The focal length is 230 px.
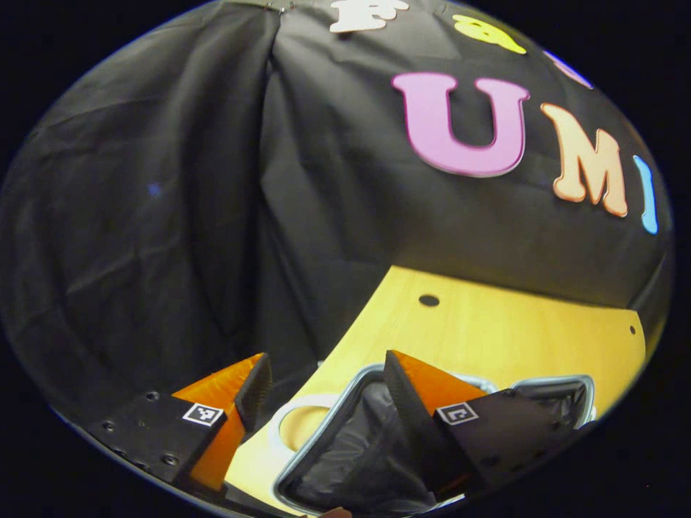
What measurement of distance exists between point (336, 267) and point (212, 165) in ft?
1.736

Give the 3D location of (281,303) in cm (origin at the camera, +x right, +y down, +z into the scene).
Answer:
(-24.0, 19.1, 83.2)

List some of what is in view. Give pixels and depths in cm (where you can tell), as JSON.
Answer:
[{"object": "pale ring-shaped handle", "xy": [300, 420]}, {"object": "wooden table", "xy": [481, 331], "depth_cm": 36.9}, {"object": "suitcase", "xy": [358, 453]}]

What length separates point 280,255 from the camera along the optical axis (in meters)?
0.820

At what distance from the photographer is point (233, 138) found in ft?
1.716

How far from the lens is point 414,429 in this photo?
68mm

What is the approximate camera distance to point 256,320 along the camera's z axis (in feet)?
2.649

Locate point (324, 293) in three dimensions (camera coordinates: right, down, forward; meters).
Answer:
(-0.073, 0.143, 0.817)

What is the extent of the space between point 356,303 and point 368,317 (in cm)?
34.3

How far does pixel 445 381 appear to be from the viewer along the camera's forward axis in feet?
0.303

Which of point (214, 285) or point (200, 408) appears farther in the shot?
point (214, 285)

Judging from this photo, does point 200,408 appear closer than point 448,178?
Yes

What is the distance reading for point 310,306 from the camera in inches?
34.29

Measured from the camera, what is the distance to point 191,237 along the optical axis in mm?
543

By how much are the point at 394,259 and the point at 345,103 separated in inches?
20.21

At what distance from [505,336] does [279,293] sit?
0.741 metres

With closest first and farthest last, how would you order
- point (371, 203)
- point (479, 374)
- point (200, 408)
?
point (200, 408), point (479, 374), point (371, 203)

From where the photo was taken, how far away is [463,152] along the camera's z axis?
407 mm
